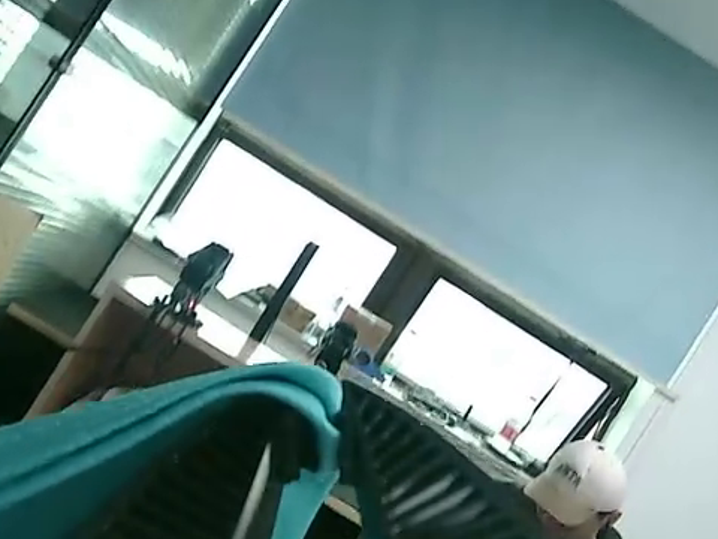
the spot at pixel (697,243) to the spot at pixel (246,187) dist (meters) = 1.84
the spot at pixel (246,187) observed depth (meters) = 2.85
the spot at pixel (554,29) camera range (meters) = 2.67
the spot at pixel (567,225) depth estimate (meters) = 2.66
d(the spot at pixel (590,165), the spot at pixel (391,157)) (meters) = 0.78
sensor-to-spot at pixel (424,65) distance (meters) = 2.65
